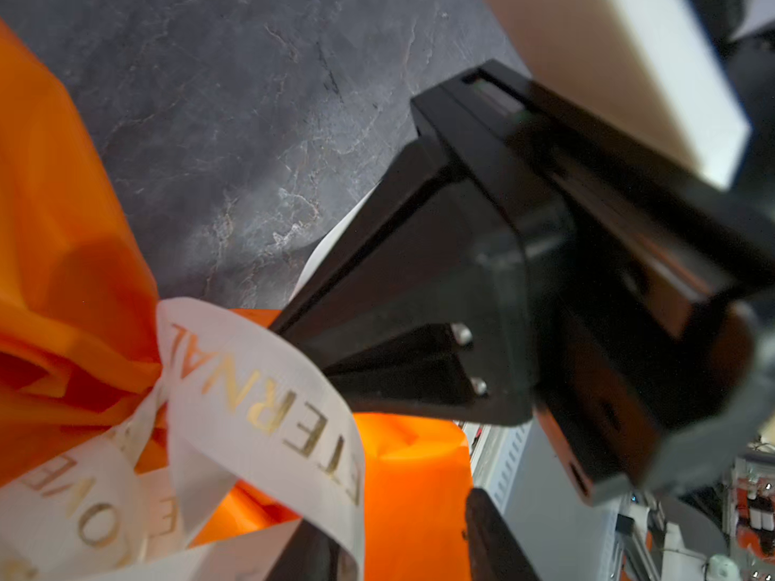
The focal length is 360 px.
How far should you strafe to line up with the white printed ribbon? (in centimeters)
From here, 7.1 centimetres to the left.
